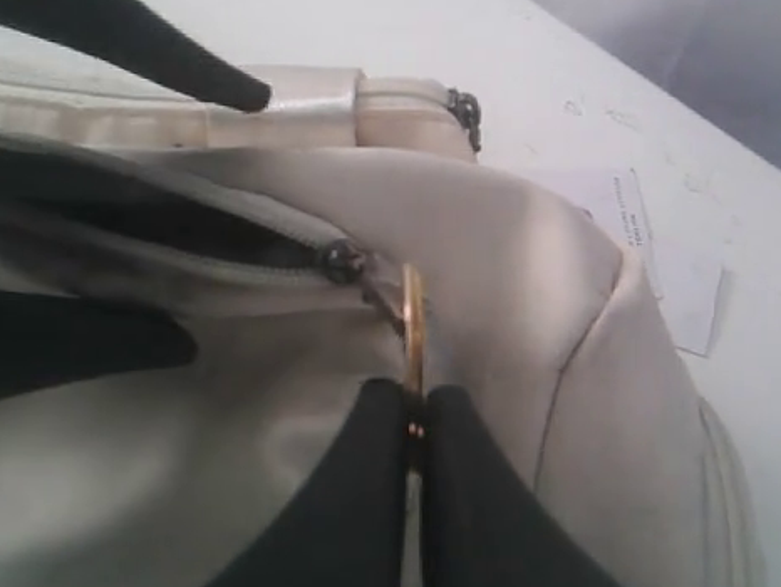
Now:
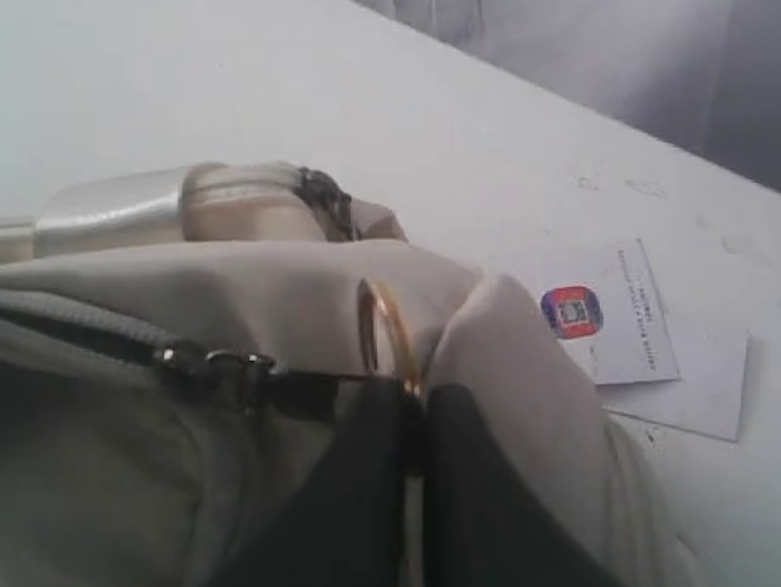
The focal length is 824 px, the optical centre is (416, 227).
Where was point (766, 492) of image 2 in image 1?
[725, 401]
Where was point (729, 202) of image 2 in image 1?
[714, 143]
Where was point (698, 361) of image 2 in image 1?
[676, 284]
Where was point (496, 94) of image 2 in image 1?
[505, 11]
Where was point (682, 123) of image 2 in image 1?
[658, 60]
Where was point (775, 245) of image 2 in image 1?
[750, 187]
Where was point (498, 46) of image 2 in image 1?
out of view
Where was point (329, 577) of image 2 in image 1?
on the gripper
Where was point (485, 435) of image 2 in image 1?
on the gripper
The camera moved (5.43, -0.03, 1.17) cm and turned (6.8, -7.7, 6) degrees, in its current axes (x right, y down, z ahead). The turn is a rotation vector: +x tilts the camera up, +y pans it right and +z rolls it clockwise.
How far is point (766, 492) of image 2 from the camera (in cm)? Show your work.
Same point in image 1: (725, 401)
Lens distortion: small
With the camera's turn undone = (725, 401) rotated by (-6.8, 7.7, -6) degrees = (895, 478)
Disparity in x = 895 − 766 = 129 px
Pixels from centre = 895 − 416 = 479 px
Depth = (focal length × move right − pixels from centre × move ahead) / disparity = (824 × 5.43 − 479 × 1.17) / 129 = (4474.32 − 560.43) / 129 = 3913.89 / 129 = 30.3 cm
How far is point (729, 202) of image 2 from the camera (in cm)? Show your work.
Same point in image 1: (714, 143)
Lens distortion: small
With the camera's turn undone = (714, 143) rotated by (-6.8, 7.7, -6) degrees = (837, 201)
Disparity in x = 837 − 729 = 108 px
Pixels from centre = 837 − 416 = 421 px
Depth = (focal length × move right − pixels from centre × move ahead) / disparity = (824 × 5.43 − 421 × 1.17) / 108 = (4474.32 − 492.57) / 108 = 3981.75 / 108 = 36.9 cm
